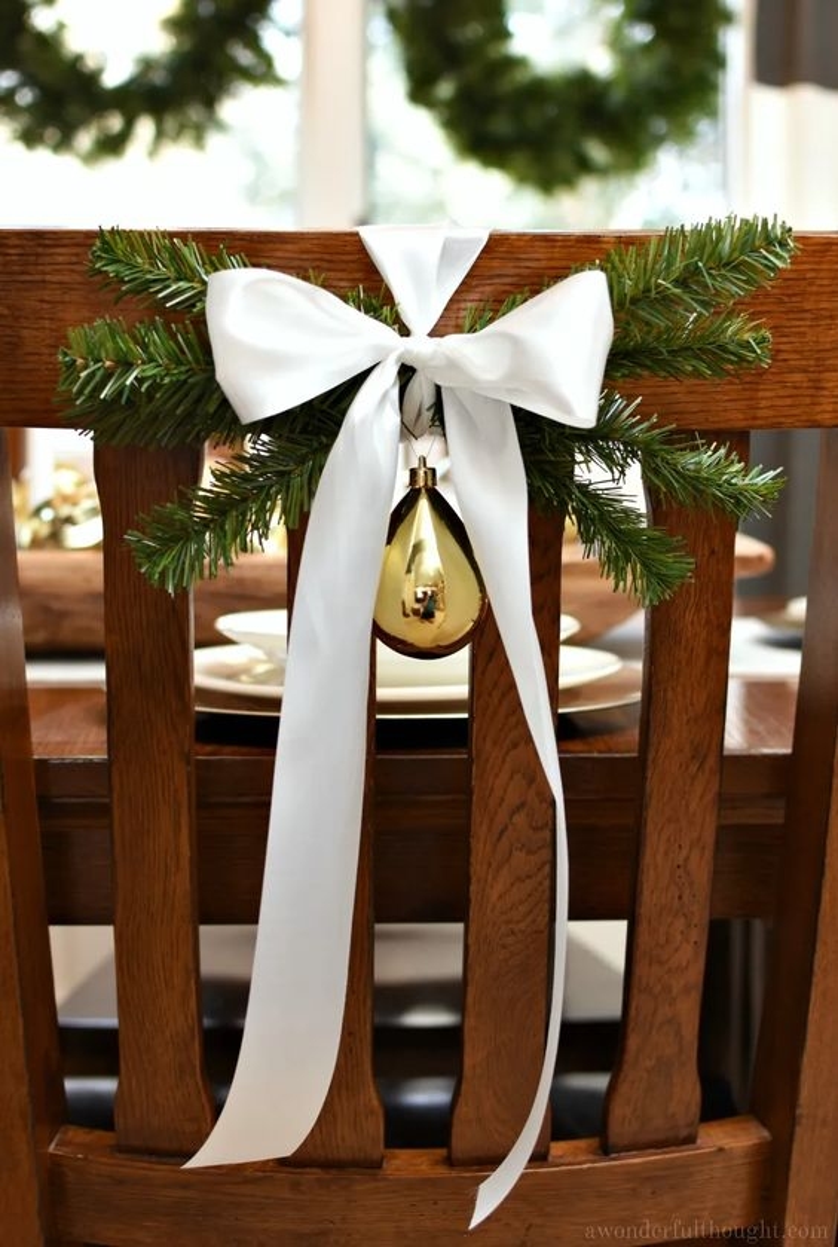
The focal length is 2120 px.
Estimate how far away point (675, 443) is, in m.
1.14
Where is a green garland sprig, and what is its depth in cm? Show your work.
Position in the image: (303, 437)
Endpoints: (72, 413), (767, 360)
Apparent size = sqrt((767 - 72)^2 + (413 - 360)^2) = 697 px
Physical size ≈ 36.2 cm
Distance = focal length * physical size / apparent size = 2120 * 36.2 / 697 = 110.1 cm
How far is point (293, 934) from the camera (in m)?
1.15
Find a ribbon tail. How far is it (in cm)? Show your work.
Position in the image: (520, 644)
Endpoints: (491, 400), (508, 1191)
Apparent size = sqrt((508 - 491)^2 + (1191 - 400)^2) = 791 px
Physical size ≈ 41.0 cm
Distance = focal length * physical size / apparent size = 2120 * 41.0 / 791 = 109.9 cm
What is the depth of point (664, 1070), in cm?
127.0
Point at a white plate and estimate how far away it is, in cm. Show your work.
Position in the image: (391, 677)
Endpoints: (195, 677), (620, 668)
Apparent size = sqrt((620 - 195)^2 + (677 - 668)^2) = 425 px
Physical size ≈ 28.8 cm
Distance = focal length * physical size / apparent size = 2120 * 28.8 / 425 = 143.7 cm
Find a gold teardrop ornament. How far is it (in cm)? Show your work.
Position in the image: (427, 575)
Endpoints: (422, 458), (430, 657)
Apparent size = sqrt((430 - 422)^2 + (657 - 458)^2) = 199 px
Physical size ≈ 10.5 cm
Distance = focal length * physical size / apparent size = 2120 * 10.5 / 199 = 111.9 cm
